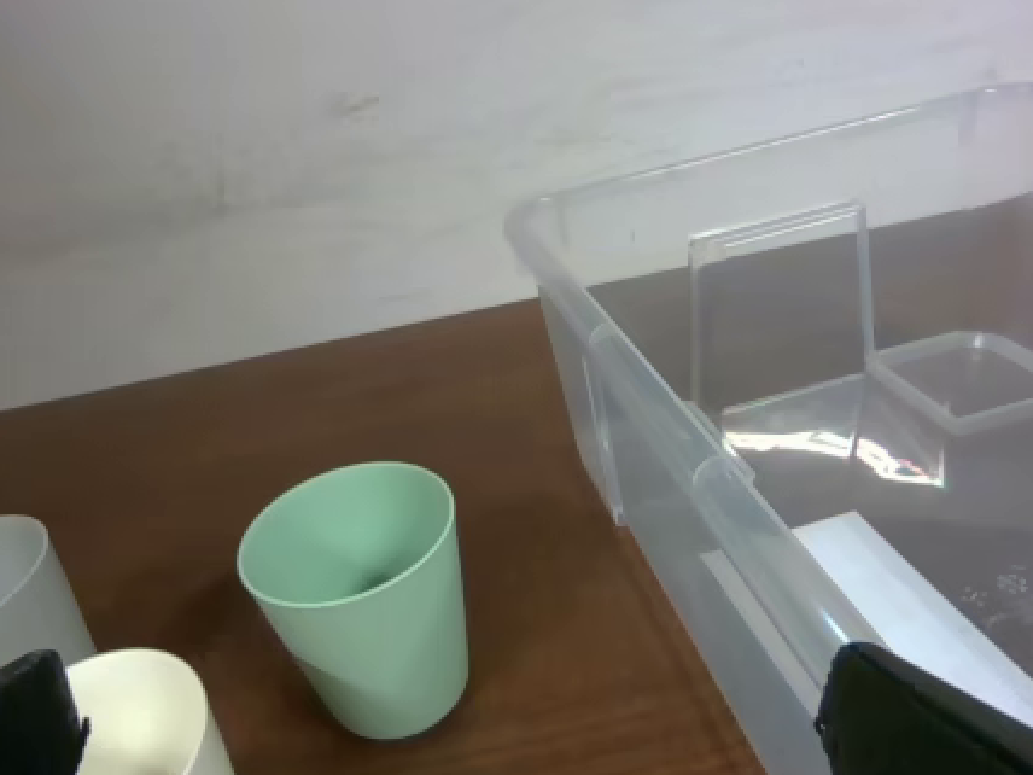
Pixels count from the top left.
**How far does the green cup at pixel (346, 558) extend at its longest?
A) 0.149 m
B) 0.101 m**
B)

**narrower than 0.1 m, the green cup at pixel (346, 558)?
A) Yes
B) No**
A)

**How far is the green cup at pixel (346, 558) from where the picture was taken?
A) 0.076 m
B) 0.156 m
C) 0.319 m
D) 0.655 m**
C)

